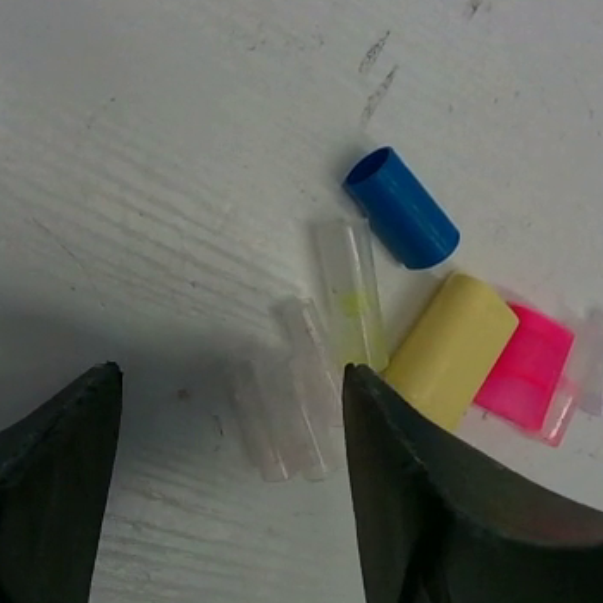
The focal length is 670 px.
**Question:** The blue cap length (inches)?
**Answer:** About 1.3 in, I think.

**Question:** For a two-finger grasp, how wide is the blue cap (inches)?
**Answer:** About 0.7 in.

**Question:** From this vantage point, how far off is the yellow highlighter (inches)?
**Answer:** About 6.7 in.

